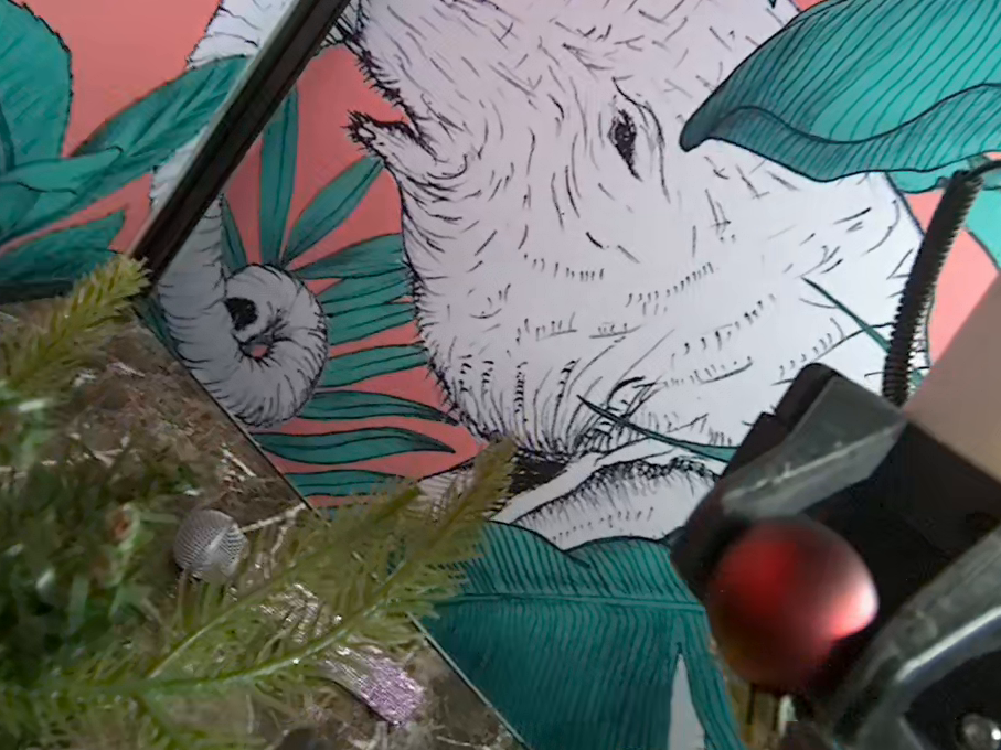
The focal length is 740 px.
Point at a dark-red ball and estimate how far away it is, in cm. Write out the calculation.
Pixel: (788, 596)
Endpoints: (724, 655), (845, 541)
Size in pixels = √((845 - 724)² + (655 - 541)²) = 166 px
Physical size ≈ 2.5 cm
Depth = focal length · physical size / size in pixels = 740 · 2.5 / 166 = 11.1 cm
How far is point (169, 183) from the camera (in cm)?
78.4
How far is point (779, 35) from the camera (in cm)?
65.2
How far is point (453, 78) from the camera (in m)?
0.736
